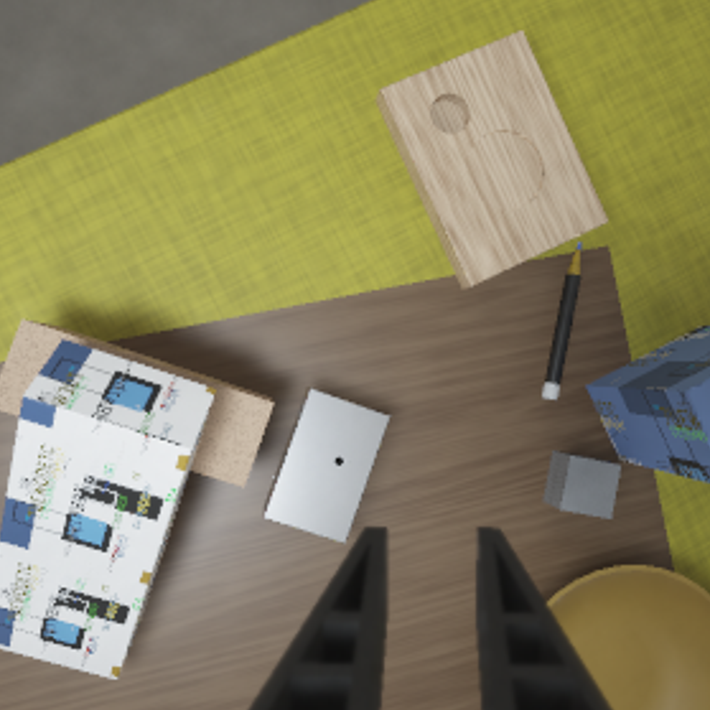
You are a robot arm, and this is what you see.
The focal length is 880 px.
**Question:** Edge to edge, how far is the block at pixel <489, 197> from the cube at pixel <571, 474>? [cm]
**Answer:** 10.7 centimeters.

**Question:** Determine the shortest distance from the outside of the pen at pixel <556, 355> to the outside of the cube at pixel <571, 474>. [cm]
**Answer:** 2.9 centimeters.

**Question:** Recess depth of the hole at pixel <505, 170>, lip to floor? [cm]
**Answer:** 0.3 centimeters.

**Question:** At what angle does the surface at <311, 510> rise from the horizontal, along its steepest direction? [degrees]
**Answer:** 0°.

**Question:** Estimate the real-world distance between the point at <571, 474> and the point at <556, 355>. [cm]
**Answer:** 7.0 centimeters.

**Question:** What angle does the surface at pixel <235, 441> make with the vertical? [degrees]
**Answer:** 90°.

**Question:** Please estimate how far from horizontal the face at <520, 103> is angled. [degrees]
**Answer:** 0°.

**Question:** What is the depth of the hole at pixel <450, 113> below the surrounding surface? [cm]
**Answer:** 1.3 centimeters.

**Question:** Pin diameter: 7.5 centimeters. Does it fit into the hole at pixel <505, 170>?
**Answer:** Nope.

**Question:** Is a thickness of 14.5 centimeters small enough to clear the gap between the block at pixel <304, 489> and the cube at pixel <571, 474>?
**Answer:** Nope.

